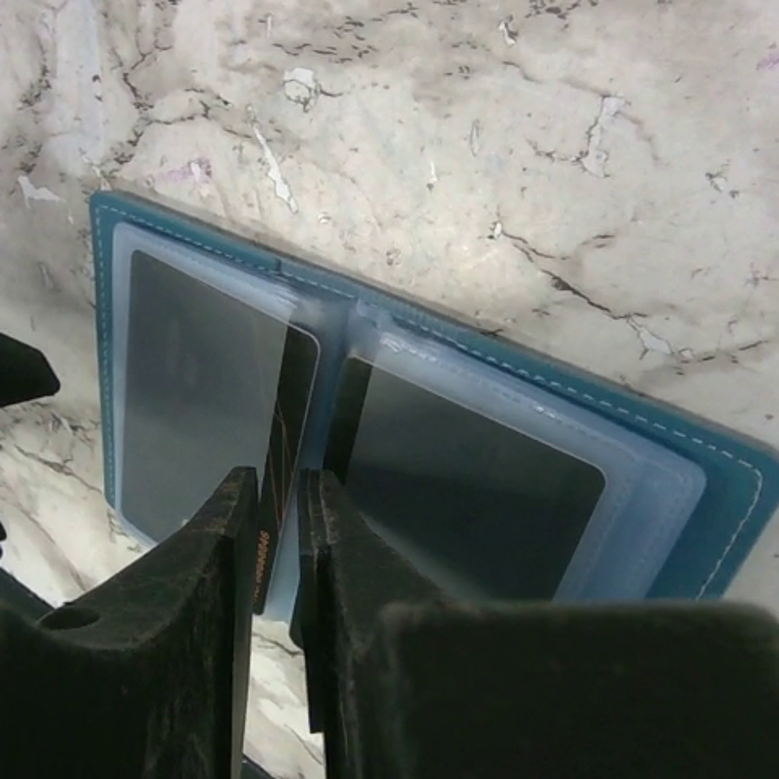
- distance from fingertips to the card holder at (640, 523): 6.9 cm
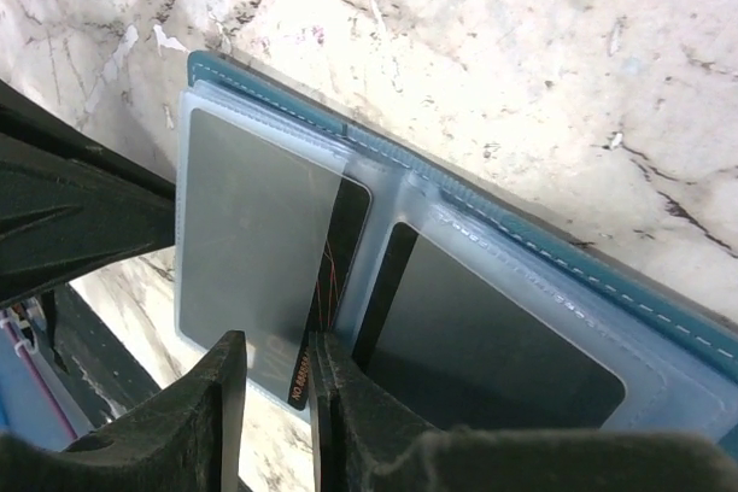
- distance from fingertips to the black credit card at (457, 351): 5.4 cm
